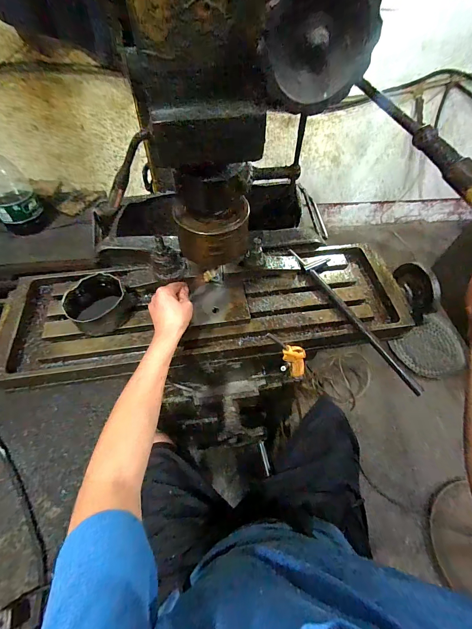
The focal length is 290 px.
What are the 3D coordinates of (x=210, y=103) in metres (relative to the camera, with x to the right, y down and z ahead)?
(-0.026, -0.213, 0.294)

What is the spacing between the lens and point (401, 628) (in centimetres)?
19.8

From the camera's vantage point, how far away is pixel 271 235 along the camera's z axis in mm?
668

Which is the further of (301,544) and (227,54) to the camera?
(301,544)

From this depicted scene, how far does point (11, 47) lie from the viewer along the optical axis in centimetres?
113.2

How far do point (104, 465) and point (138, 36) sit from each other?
0.419 m

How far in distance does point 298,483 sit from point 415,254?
2.009 metres

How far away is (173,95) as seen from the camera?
288 mm

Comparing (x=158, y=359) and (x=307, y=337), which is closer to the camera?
(x=158, y=359)

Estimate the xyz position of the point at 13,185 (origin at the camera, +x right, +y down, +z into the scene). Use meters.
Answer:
(-0.924, -0.538, 1.210)

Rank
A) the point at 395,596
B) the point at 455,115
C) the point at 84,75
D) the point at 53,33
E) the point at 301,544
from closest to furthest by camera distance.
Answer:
1. the point at 395,596
2. the point at 301,544
3. the point at 53,33
4. the point at 84,75
5. the point at 455,115

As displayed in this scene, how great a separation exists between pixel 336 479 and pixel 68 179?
1.852 meters

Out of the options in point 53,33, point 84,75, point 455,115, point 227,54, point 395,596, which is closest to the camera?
point 395,596

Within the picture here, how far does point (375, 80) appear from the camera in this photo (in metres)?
1.398

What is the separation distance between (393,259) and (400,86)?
104.2 cm

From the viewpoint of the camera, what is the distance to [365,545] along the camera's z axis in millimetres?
522

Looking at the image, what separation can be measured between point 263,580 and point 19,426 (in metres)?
1.406

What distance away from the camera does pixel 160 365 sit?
41.4 centimetres

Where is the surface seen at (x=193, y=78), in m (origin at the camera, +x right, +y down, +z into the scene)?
(-0.040, -0.226, 0.279)

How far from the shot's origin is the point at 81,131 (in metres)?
1.455

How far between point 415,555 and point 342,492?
2.870ft

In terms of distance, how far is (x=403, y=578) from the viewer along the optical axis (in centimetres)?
26.3

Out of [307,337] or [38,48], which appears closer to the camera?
[307,337]
